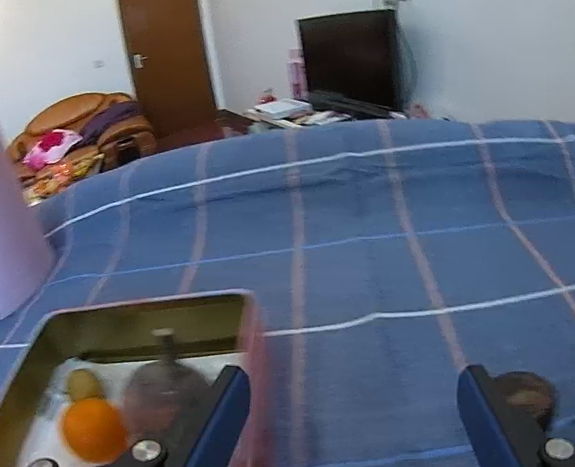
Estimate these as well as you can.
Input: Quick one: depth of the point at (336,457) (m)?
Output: The depth is 0.153 metres.
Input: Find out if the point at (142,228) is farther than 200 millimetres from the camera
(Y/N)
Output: Y
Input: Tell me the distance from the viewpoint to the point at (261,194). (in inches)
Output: Looks like 13.7 inches.
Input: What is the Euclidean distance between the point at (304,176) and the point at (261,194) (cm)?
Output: I'd say 4.1 centimetres.
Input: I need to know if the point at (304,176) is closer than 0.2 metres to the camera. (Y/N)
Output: N
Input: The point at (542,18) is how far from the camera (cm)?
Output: I'd say 86.8 centimetres.
